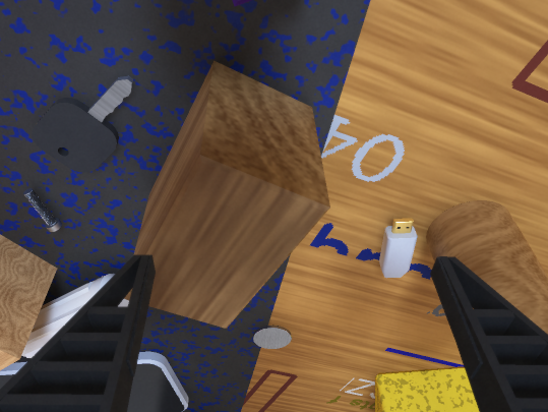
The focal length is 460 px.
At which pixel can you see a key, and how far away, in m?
(81, 128), 0.161 m

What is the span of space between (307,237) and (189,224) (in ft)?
0.30

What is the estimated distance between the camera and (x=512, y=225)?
0.19m

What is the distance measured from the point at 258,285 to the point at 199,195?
40 mm

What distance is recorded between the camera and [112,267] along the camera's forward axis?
0.22 meters

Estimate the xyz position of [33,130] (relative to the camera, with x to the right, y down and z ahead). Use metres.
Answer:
(-0.087, -0.027, 0.160)

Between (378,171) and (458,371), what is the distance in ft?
0.55

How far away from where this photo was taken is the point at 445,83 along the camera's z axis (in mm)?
159

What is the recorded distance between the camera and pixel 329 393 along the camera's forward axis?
1.022 ft

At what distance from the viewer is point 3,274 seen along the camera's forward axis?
0.632ft

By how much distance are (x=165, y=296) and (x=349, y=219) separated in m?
0.09

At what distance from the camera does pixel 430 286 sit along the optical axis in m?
0.23

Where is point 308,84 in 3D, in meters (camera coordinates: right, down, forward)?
(0.012, -0.041, 0.157)

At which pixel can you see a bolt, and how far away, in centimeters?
(43,211), 18.5 centimeters

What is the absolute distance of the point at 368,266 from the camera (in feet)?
0.73

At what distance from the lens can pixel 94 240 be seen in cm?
20.5

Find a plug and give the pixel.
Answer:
(398, 247)

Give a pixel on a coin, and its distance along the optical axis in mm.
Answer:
[271,337], 259 mm
